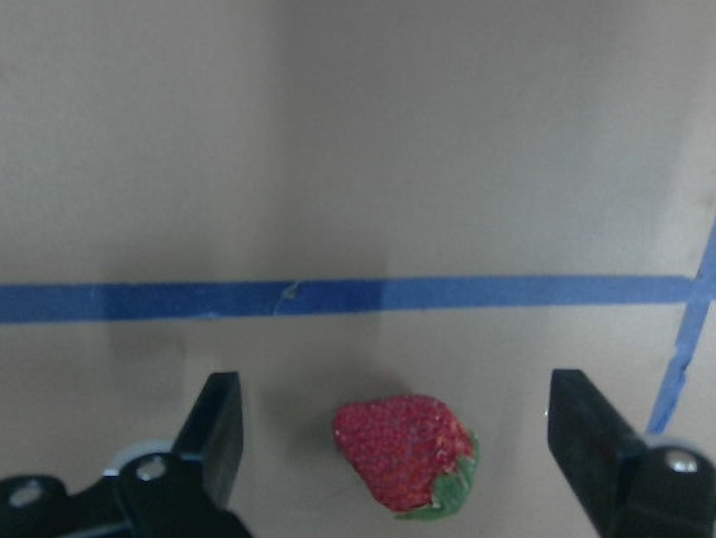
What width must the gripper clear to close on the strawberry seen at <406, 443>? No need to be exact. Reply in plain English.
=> That'd be about 37 mm.
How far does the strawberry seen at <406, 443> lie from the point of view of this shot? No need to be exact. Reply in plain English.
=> Maybe 154 mm.
